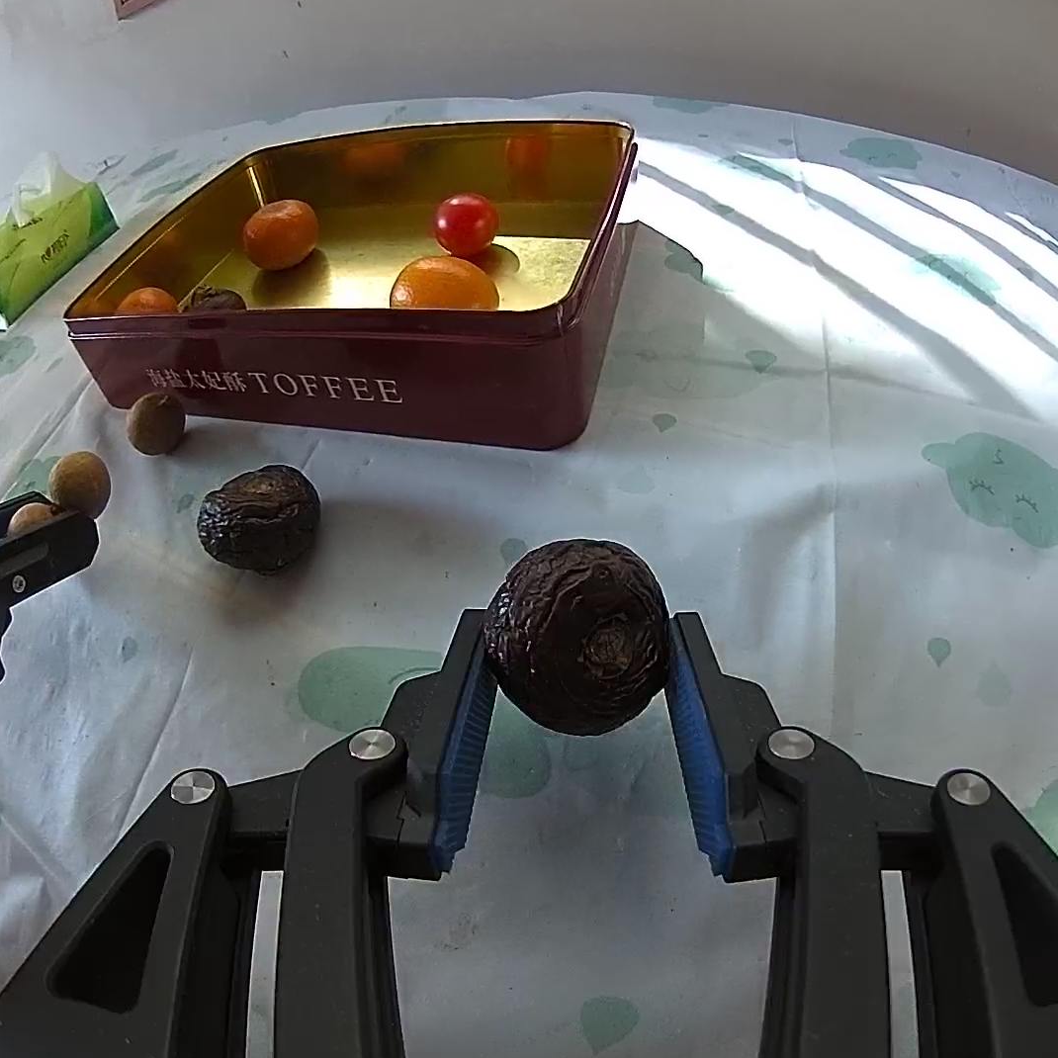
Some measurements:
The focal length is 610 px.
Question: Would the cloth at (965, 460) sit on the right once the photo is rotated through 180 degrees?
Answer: no

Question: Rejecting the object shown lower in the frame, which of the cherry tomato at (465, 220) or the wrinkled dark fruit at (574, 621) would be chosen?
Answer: the cherry tomato

